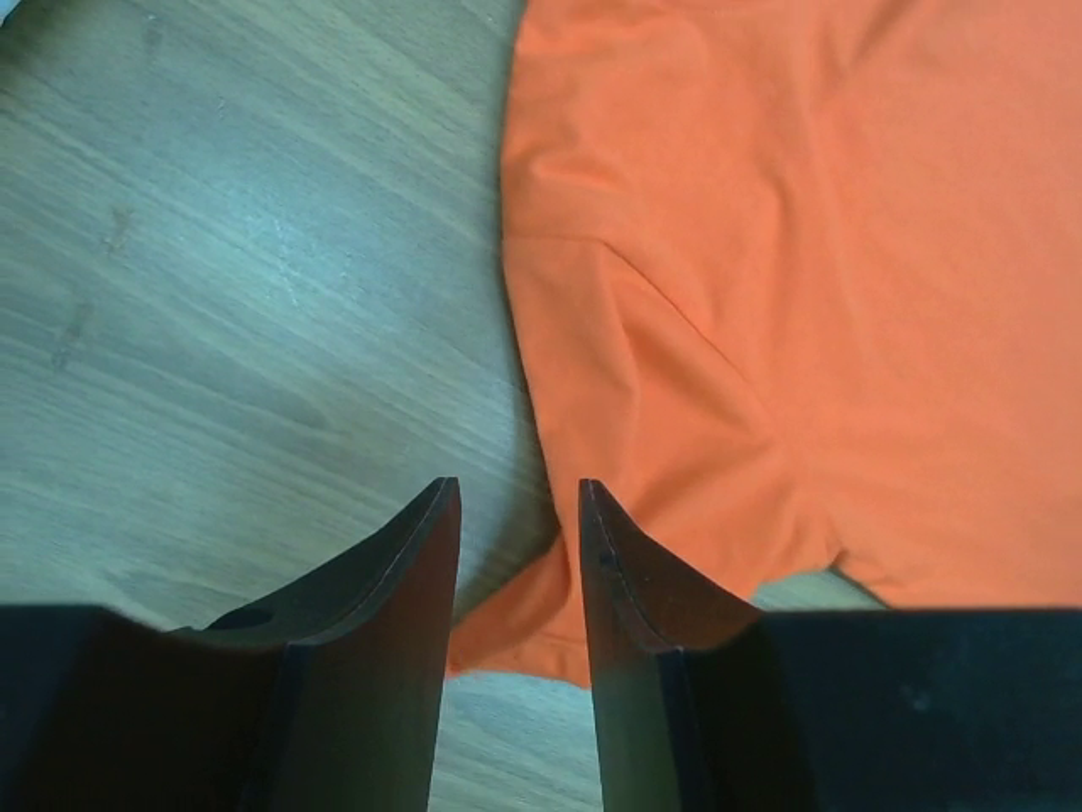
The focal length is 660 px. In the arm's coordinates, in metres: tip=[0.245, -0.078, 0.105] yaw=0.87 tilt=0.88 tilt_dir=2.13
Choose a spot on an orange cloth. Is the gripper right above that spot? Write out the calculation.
Orange cloth: pixel (795, 219)
Going straight down, the gripper lands at: (439, 454)
Error right in the picture ≈ 0.152 m
Error up in the picture ≈ 0.093 m
Picture right, in the arm's axes = (cos(yaw), sin(yaw)) = (cos(0.87), sin(0.87)) = (0.645, 0.764)
Picture up, in the arm's axes = (-sin(yaw), cos(yaw)) = (-0.764, 0.645)
Move = error right · picture right + error up · picture up = 0.152 · (0.645, 0.764) + 0.093 · (-0.764, 0.645) = (0.027, 0.176) m
Goal = tip + move = (0.245, -0.078) + (0.027, 0.176) = (0.272, 0.098) m
Distance to move = √(0.027² + 0.176²) = 0.178 m
Lined up (within 0.02 m)? 0.178 ≥ 0.02, so no
